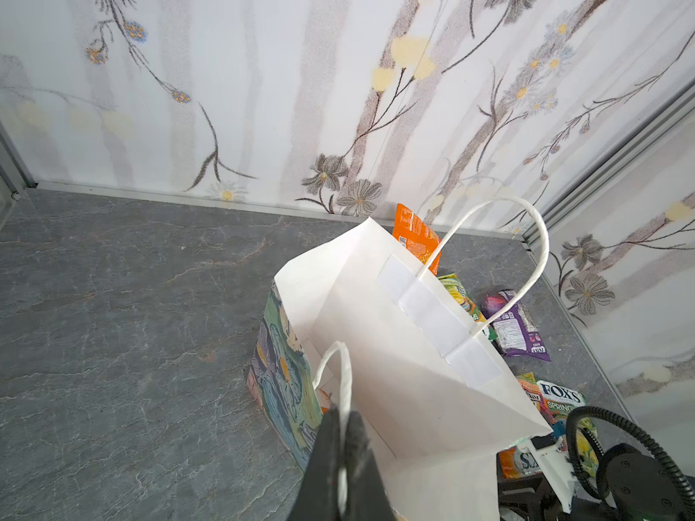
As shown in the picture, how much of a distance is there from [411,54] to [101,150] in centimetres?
50.8

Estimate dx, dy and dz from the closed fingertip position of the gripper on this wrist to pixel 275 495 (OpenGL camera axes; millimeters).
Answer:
(-85, -212, -251)

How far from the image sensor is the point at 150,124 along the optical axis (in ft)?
1.464

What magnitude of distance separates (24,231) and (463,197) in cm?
81.0

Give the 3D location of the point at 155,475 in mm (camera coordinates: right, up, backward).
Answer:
(-212, -221, -317)

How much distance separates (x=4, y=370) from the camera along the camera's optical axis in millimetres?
316

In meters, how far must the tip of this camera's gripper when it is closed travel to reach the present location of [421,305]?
0.162

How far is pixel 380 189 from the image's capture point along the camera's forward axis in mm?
645

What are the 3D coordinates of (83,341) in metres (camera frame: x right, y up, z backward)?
(-0.330, -0.094, -0.358)

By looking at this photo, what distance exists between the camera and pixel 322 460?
7.2 centimetres

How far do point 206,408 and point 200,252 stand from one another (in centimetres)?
23.2

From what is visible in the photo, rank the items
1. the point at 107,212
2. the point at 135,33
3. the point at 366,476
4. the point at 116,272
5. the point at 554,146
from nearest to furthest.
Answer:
the point at 366,476
the point at 135,33
the point at 116,272
the point at 107,212
the point at 554,146

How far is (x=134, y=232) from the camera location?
458mm

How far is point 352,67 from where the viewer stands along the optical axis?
44.2 centimetres

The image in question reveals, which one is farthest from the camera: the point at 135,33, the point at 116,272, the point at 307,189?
the point at 307,189

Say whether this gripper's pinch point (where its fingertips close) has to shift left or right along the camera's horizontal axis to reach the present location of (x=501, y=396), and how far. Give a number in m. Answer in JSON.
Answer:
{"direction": "right", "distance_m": 0.116}

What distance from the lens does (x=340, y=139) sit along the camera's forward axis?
529 millimetres

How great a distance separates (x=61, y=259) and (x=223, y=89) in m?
0.322

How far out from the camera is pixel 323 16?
38.8cm

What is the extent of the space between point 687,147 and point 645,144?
6.2cm

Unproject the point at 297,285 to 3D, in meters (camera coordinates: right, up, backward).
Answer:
(-0.042, -0.020, -0.246)

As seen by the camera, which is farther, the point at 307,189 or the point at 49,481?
the point at 307,189

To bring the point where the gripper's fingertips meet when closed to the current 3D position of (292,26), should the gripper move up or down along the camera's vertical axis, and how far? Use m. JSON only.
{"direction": "up", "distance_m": 0.347}

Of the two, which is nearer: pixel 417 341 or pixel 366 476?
pixel 366 476

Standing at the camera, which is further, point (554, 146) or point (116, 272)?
point (554, 146)

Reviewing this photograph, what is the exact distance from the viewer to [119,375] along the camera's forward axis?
1.157 feet

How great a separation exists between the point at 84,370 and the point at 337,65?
0.506 metres
